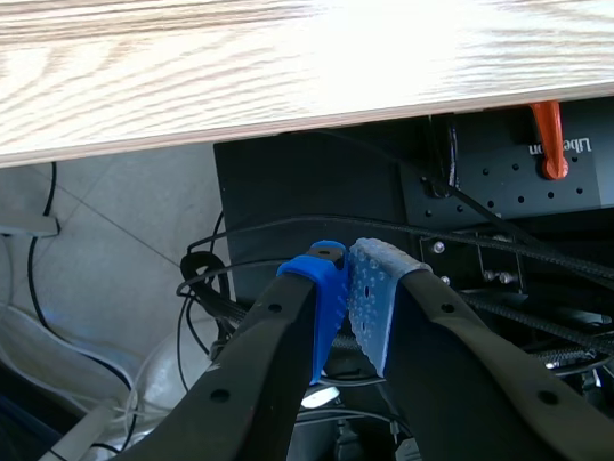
The camera is separated from the table at 287,49 by 0.163 m.
The camera is separated from the point at 285,145 by 0.377 m.
The camera is separated from the point at 441,88 by 0.170 m.
The camera is separated from the point at 346,334 by 0.362 m.
The camera is separated from the point at 323,45 by 0.165 m.
The camera is separated from the point at 495,134 by 0.396 m.
Along the camera's viewing axis, the point at 378,18 is 0.168 m out.
